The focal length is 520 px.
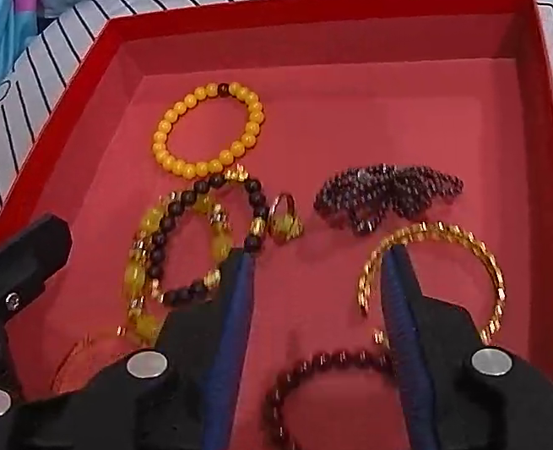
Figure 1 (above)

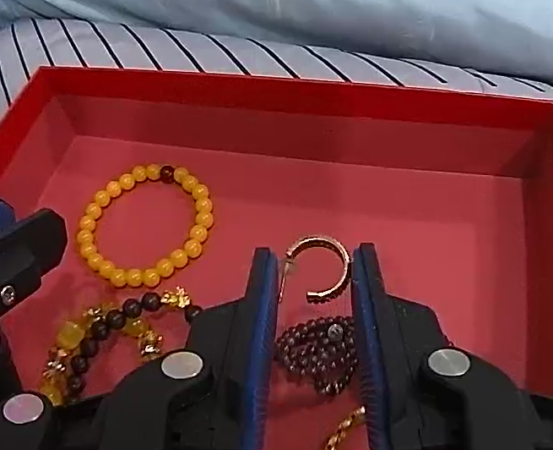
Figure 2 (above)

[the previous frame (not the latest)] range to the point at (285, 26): 26 centimetres
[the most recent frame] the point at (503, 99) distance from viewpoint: 18 centimetres
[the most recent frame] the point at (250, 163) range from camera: 24 centimetres
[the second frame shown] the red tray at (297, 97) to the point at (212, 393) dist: 15 centimetres
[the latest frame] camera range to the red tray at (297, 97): 21 centimetres
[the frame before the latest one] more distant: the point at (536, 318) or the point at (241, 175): the point at (241, 175)
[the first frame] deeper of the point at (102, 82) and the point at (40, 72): the point at (40, 72)
